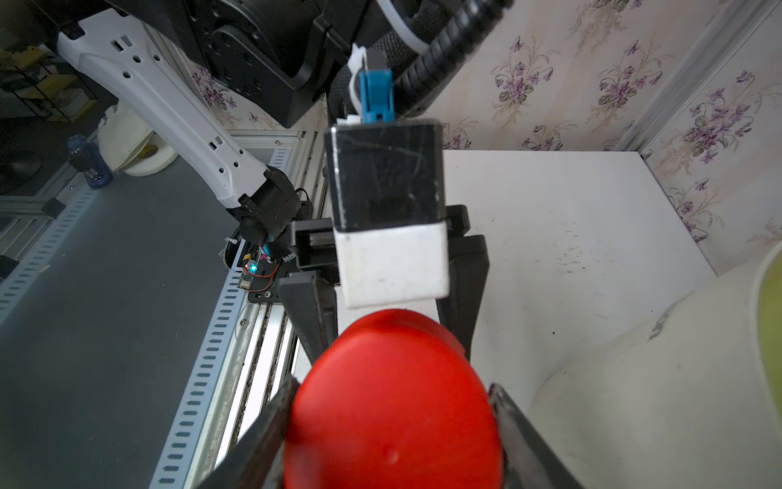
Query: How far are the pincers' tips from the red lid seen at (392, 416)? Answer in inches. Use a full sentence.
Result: The Euclidean distance from the gripper fingertips to the red lid seen at (392, 416) is 0.7 inches.
